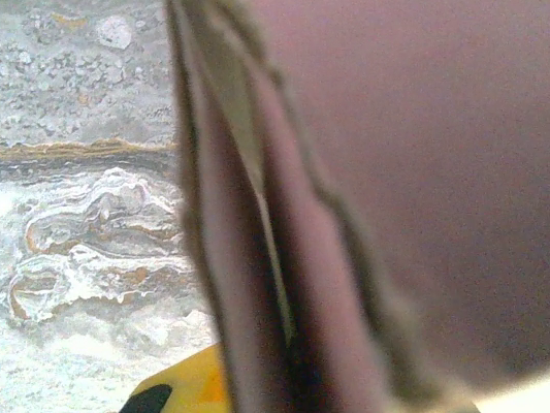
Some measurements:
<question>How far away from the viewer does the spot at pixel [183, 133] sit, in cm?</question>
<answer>14.0</answer>
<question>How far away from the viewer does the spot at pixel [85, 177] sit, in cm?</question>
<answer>14.1</answer>
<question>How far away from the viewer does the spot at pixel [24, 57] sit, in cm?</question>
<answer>12.9</answer>
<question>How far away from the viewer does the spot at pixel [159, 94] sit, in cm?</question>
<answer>13.5</answer>
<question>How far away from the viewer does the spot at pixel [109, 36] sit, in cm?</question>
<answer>12.9</answer>
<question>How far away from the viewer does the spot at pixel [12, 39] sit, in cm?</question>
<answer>12.8</answer>
